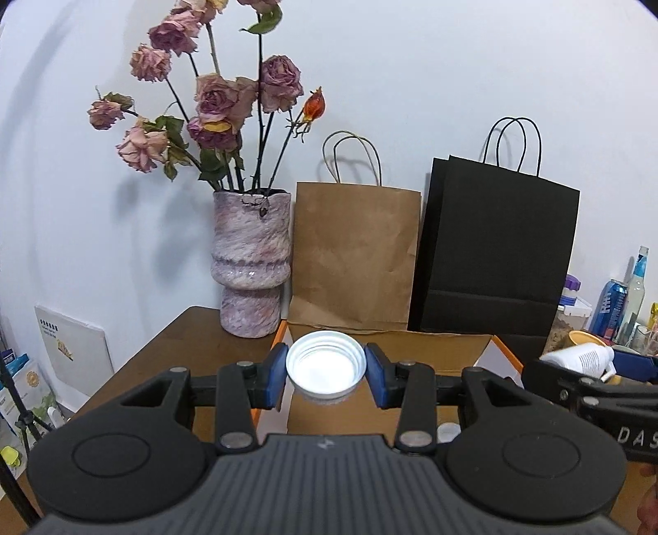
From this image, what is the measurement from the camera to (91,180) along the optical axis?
565mm

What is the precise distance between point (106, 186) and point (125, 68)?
28.9cm

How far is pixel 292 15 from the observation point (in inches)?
16.60

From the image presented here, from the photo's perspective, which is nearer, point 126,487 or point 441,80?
point 126,487

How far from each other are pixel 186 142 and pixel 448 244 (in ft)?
1.479

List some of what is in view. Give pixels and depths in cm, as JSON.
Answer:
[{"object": "orange cardboard box", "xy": [343, 419], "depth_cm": 34.2}, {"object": "white screw cap", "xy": [326, 371], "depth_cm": 13.4}, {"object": "black paper bag", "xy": [494, 255], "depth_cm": 41.7}, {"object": "brown paper bag", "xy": [354, 264], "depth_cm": 48.9}]

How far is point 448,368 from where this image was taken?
44.8 centimetres

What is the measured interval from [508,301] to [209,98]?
512 millimetres

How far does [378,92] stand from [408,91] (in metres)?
0.053

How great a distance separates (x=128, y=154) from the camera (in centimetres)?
31.0

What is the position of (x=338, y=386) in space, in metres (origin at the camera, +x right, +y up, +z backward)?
(0.005, -0.049, -0.129)

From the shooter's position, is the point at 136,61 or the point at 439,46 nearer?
the point at 136,61

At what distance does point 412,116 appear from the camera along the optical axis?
0.468m

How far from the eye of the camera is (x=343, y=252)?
491 millimetres

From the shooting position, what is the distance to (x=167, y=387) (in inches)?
3.30

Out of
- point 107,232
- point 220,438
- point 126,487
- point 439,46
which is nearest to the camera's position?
point 126,487

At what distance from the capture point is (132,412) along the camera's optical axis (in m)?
0.060

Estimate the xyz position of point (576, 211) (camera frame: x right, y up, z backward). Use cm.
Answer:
(40.8, 10.4, -37.3)
